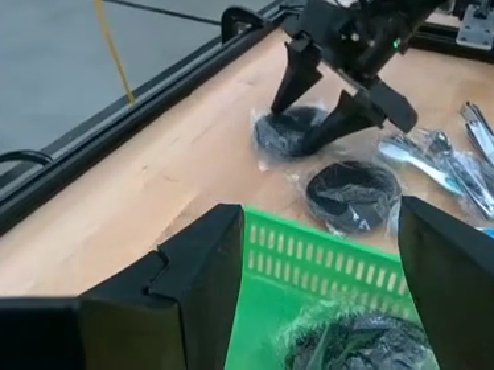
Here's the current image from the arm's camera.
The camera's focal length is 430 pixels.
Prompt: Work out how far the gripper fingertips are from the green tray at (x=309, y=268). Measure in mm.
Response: 198

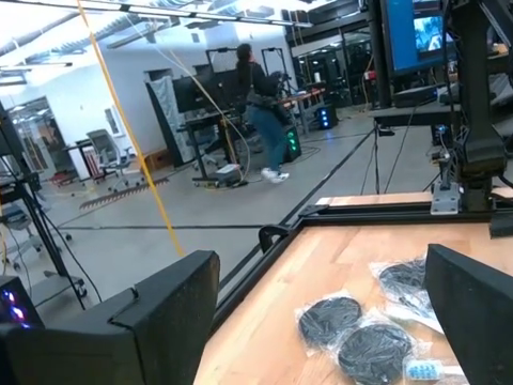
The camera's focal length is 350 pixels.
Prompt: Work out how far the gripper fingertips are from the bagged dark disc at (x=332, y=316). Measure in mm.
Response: 401

